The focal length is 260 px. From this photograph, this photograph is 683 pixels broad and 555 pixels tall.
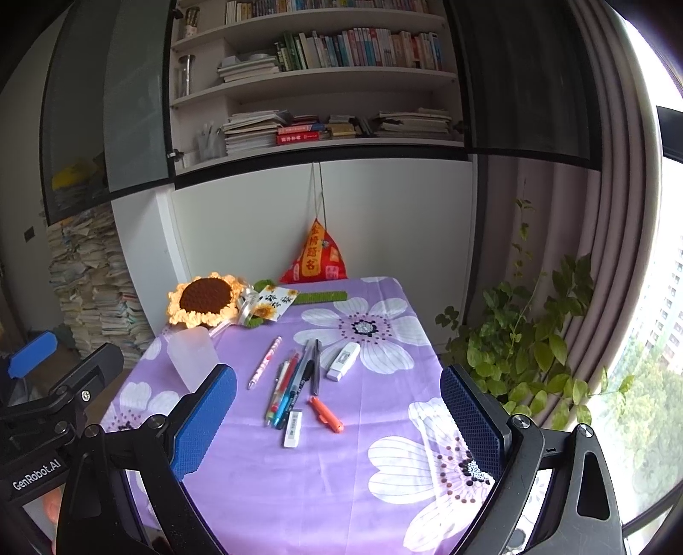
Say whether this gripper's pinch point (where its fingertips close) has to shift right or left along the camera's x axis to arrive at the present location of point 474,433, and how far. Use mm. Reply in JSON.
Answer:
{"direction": "right", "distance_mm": 47}

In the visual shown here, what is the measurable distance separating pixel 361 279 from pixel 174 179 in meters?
0.712

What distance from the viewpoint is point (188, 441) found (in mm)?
65

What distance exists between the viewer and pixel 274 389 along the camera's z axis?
1.222 feet

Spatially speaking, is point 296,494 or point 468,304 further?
point 468,304

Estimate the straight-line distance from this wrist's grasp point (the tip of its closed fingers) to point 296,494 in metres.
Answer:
0.215

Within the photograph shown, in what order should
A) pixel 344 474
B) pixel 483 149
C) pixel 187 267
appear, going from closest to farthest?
pixel 344 474 → pixel 483 149 → pixel 187 267

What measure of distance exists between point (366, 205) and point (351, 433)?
677mm

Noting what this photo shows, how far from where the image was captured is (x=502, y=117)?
0.541 meters

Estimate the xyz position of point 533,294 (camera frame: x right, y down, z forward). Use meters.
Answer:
(0.534, 0.008, 0.580)

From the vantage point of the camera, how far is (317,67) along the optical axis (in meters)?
0.687

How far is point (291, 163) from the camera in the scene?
73.6 centimetres

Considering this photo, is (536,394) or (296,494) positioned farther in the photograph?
(536,394)

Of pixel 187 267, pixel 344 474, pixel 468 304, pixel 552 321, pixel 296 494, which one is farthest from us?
pixel 468 304

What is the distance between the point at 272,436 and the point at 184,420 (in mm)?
274

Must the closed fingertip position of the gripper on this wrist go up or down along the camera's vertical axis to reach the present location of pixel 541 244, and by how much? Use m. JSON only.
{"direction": "up", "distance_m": 0.169}

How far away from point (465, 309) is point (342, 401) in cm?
85.1

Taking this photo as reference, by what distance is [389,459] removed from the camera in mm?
259

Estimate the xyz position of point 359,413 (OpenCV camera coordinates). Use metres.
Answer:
(0.027, 0.163, 0.325)

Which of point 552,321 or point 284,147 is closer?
point 552,321

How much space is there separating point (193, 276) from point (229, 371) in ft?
2.992

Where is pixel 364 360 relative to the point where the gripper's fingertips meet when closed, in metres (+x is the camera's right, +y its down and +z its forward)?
(0.040, 0.076, 0.292)

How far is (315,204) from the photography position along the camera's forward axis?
789mm

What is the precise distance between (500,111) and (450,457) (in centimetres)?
86.8

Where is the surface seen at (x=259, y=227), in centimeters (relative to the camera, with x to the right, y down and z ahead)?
(-25.9, -20.9, 80.7)

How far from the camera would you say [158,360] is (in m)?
0.430

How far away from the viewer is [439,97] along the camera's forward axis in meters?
0.783
